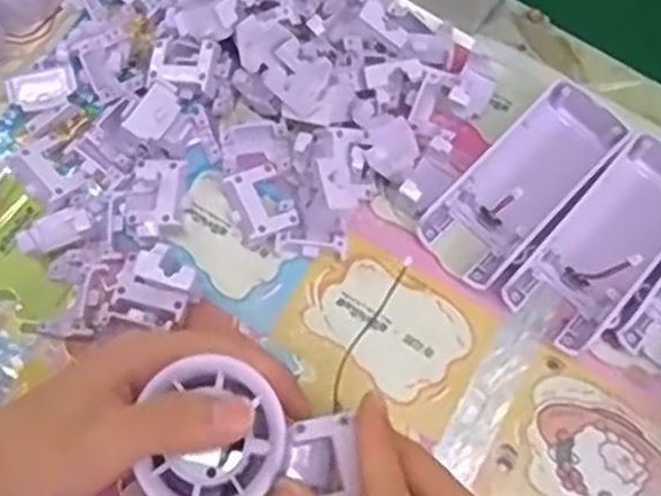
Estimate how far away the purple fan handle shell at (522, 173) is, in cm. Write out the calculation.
Edges: (596, 99), (442, 266)
Real span ≈ 11.1 cm
Apparent span = √((596 - 442)² + (266 - 99)²) = 227 px
Focal length ≈ 820 px
Distance = focal length × real span / apparent span = 820 × 11.1 / 227 = 40.1 cm
